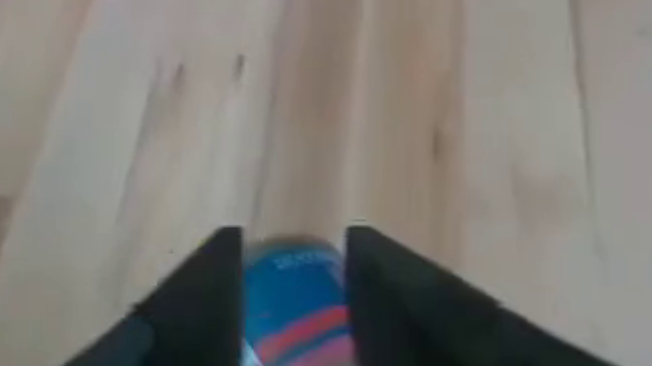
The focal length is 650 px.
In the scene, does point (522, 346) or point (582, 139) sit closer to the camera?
point (522, 346)

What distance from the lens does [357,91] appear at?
0.900ft

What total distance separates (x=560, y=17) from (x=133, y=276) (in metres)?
0.206

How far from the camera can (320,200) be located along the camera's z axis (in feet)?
0.828

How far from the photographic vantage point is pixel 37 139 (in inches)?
10.67

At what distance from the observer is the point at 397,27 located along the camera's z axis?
0.946 ft

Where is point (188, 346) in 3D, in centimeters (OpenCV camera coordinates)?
(-1.4, 1.6, 6.5)

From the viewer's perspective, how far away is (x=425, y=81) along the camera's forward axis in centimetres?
27.5

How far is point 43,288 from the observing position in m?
0.240

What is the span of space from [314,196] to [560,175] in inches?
3.56

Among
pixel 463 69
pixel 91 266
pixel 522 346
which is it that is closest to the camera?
pixel 522 346

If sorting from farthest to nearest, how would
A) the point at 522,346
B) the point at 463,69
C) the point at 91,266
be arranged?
the point at 463,69 → the point at 91,266 → the point at 522,346

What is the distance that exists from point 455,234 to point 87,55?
0.182 metres

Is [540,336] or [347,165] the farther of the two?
[347,165]

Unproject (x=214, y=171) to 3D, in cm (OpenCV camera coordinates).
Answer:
(-4.5, -0.4, 26.0)

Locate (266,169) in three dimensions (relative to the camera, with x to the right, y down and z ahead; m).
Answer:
(-0.024, -0.005, 0.259)

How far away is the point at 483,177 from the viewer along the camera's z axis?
25.3 centimetres

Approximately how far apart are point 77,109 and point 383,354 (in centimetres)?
22.8

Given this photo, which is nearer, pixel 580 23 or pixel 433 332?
pixel 433 332

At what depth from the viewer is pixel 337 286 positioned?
0.532ft

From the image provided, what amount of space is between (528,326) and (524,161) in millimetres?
191

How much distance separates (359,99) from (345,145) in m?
0.023

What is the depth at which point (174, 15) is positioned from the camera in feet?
0.985
